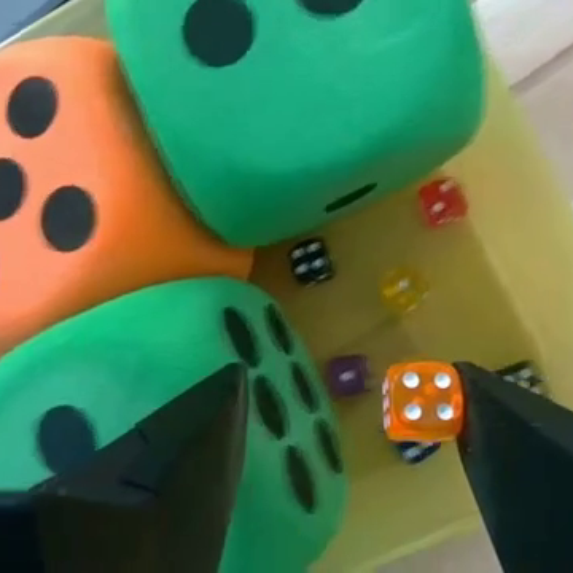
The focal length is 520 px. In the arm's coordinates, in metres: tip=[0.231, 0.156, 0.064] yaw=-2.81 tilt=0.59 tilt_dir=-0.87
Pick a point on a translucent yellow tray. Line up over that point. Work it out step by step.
Translucent yellow tray: pixel (521, 303)
Going straight down, the gripper lands at: (386, 386)
Offset right in the image ≈ 0.047 m
Offset up in the image ≈ 0.028 m
Image right, in the arm's axes = (cos(yaw), sin(yaw)) = (cos(-2.81), sin(-2.81)) = (-0.946, -0.326)
Image up, in the arm's axes = (-sin(yaw), cos(yaw)) = (0.326, -0.946)
Move = offset right · image right + offset up · image up = 0.047 · (-0.946, -0.326) + 0.028 · (0.326, -0.946) = (-0.035, -0.042) m
Goal = tip + move = (0.231, 0.156) + (-0.035, -0.042) = (0.196, 0.114) m
Distance to move = √((-0.035)² + (-0.042)²) = 0.055 m
Already lined up (within 0.02 m)? 0.055 ≥ 0.02, so no
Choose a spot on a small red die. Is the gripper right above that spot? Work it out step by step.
Small red die: pixel (444, 201)
Going straight down, the gripper lands at: (386, 386)
Offset right in the image ≈ 0.023 m
Offset up in the image ≈ 0.066 m
Image right, in the arm's axes = (cos(yaw), sin(yaw)) = (cos(-2.81), sin(-2.81)) = (-0.946, -0.326)
Image up, in the arm's axes = (-sin(yaw), cos(yaw)) = (0.326, -0.946)
Move = offset right · image right + offset up · image up = 0.023 · (-0.946, -0.326) + 0.066 · (0.326, -0.946) = (0.000, -0.070) m
Goal = tip + move = (0.231, 0.156) + (0.000, -0.070) = (0.231, 0.086) m
Distance to move = √(0.000² + (-0.070)²) = 0.070 m
Lined up (within 0.02 m)? 0.070 ≥ 0.02, so no
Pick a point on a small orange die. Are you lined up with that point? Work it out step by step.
Small orange die: pixel (422, 390)
Going straight down, the gripper lands at: (386, 386)
Offset right in the image ≈ 0.014 m
Offset up in the image ≈ -0.003 m
Image right, in the arm's axes = (cos(yaw), sin(yaw)) = (cos(-2.81), sin(-2.81)) = (-0.946, -0.326)
Image up, in the arm's axes = (-sin(yaw), cos(yaw)) = (0.326, -0.946)
Move = offset right · image right + offset up · image up = 0.014 · (-0.946, -0.326) + (-0.003) · (0.326, -0.946) = (-0.014, -0.002) m
Goal = tip + move = (0.231, 0.156) + (-0.014, -0.002) = (0.217, 0.154) m
Distance to move = √((-0.014)² + (-0.002)²) = 0.014 m
Lined up (within 0.02 m)? 0.014 < 0.02, so yes
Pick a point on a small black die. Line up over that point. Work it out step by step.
Small black die: pixel (309, 255)
Going straight down, the gripper lands at: (386, 386)
Offset right in the image ≈ -0.028 m
Offset up in the image ≈ 0.049 m
Image right, in the arm's axes = (cos(yaw), sin(yaw)) = (cos(-2.81), sin(-2.81)) = (-0.946, -0.326)
Image up, in the arm's axes = (-sin(yaw), cos(yaw)) = (0.326, -0.946)
Move = offset right · image right + offset up · image up = -0.028 · (-0.946, -0.326) + 0.049 · (0.326, -0.946) = (0.042, -0.037) m
Goal = tip + move = (0.231, 0.156) + (0.042, -0.037) = (0.273, 0.119) m
Distance to move = √(0.042² + (-0.037)²) = 0.056 m
Already lined up (within 0.02 m)? 0.056 ≥ 0.02, so no
